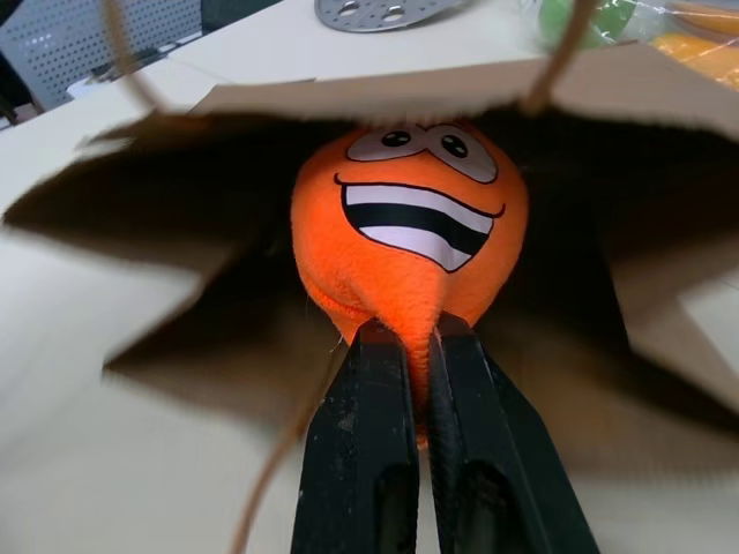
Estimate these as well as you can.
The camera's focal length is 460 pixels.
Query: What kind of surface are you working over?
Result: A white tabletop
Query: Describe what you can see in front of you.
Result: My black gripper is pinching an orange plush toy with a big cartoon grin at the opening of a brown paper bag with cord handles. The bag lies on its side on a white surface. Behind it are a grey perforated metal piece and some colourful items in clear plastic.
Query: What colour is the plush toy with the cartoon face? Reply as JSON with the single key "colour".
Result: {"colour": "orange"}
Query: Give me the range from the camera to the spot at pixel column 356, row 207. (in centimeters)
Result: 10.6 centimeters.
Query: How far away does the spot seen at column 410, row 221 sit from the point where this was shot, in centimeters?
Result: 10.2 centimeters.
